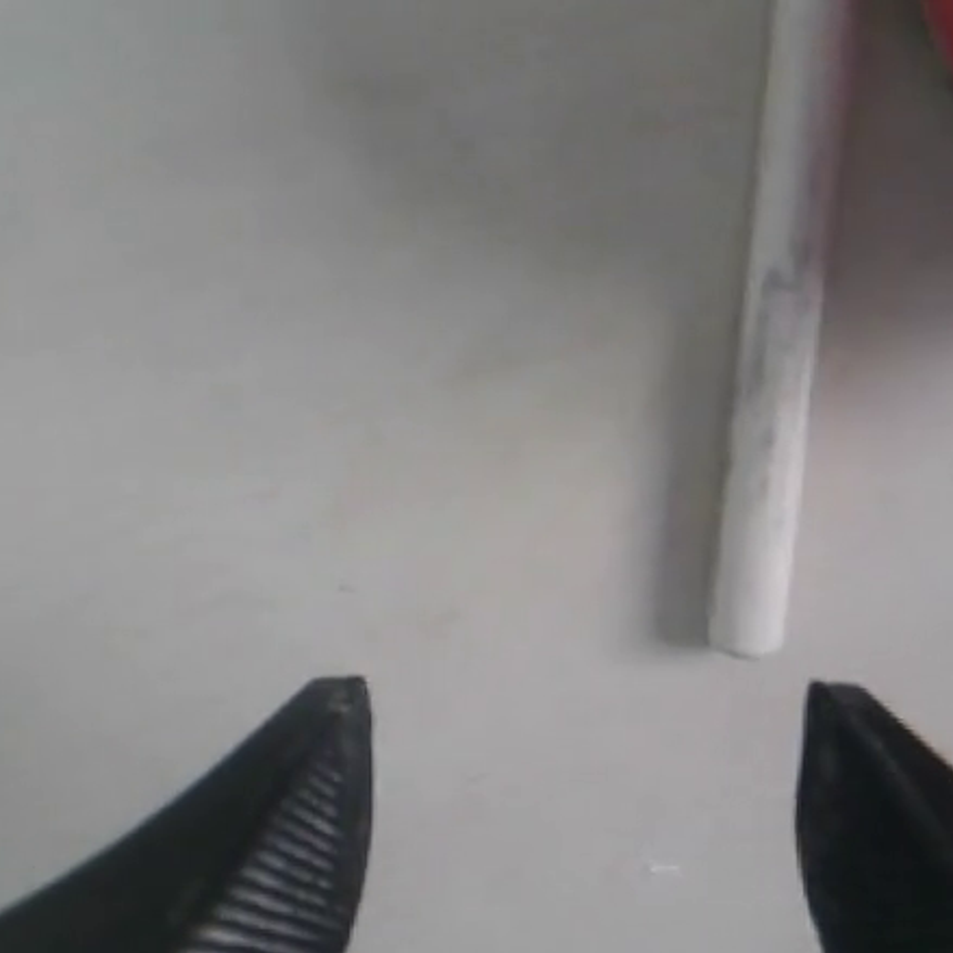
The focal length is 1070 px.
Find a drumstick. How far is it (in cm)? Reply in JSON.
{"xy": [810, 42], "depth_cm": 18.5}
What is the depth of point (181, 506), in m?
0.203
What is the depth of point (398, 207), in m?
0.191
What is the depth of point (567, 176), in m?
0.190
